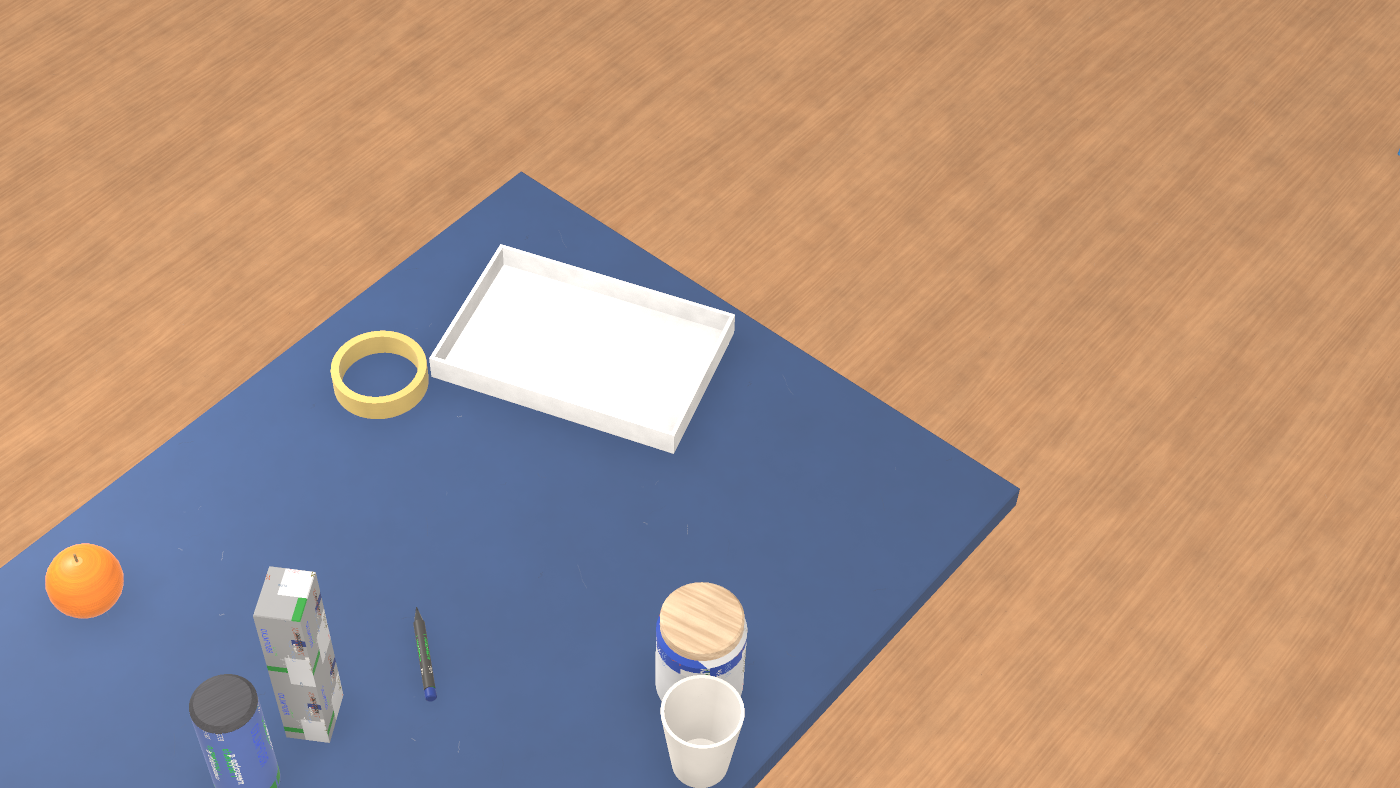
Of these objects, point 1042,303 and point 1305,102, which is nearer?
point 1042,303

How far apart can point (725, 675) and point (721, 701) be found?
0.022m

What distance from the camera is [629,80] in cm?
329.4

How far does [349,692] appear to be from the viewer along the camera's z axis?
5.544 feet

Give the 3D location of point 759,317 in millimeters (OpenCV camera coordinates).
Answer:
(90, -115, 2963)

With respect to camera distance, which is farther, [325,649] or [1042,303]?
[1042,303]

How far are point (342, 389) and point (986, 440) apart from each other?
3.984 feet

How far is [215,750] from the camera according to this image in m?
1.537

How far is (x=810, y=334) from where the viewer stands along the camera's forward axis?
2.944 meters

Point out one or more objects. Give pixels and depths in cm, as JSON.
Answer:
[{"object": "can", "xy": [233, 733], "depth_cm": 152.0}, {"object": "box", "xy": [299, 653], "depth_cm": 155.0}]

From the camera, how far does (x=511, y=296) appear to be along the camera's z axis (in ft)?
6.499

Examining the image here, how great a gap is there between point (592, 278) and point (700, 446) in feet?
0.734

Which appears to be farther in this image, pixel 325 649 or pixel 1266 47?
pixel 1266 47

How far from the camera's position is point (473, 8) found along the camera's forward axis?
3.403 m

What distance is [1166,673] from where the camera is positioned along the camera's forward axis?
258.2cm

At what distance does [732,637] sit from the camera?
1605mm

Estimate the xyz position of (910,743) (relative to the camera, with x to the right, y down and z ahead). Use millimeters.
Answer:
(268, 445, 2507)

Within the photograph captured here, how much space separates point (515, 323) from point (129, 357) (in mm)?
1133
